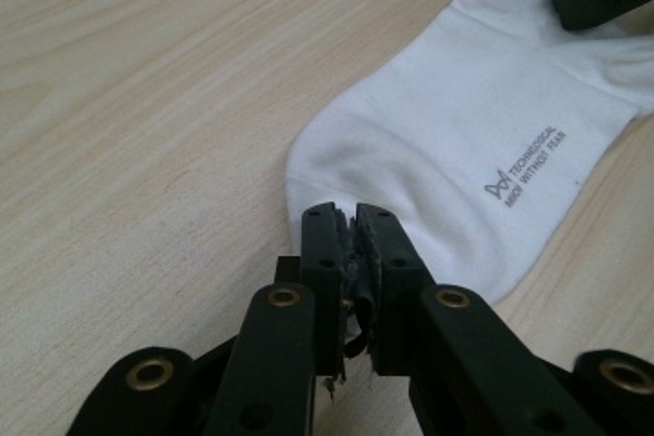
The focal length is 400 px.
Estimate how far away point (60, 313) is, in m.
0.102
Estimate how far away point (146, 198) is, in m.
0.119
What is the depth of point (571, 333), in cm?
11.4
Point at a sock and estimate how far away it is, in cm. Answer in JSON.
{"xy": [464, 140], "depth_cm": 12.7}
